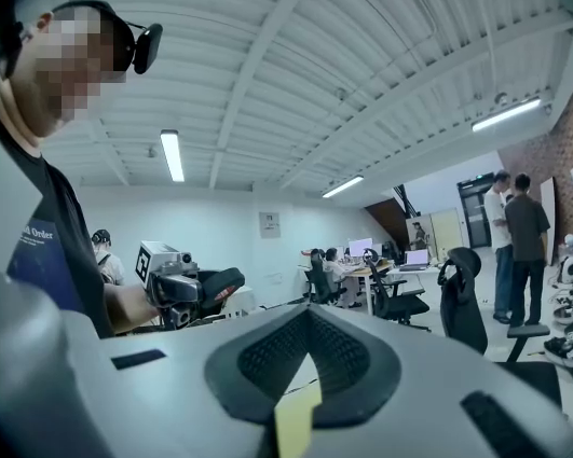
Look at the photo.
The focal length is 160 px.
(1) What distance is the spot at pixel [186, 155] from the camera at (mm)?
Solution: 2449 millimetres
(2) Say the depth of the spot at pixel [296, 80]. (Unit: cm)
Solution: 137.1 centimetres
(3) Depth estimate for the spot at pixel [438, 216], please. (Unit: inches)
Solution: 153.1 inches
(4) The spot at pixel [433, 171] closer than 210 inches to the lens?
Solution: yes
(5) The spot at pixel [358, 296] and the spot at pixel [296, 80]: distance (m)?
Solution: 3.828 metres
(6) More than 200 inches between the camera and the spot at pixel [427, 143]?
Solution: no
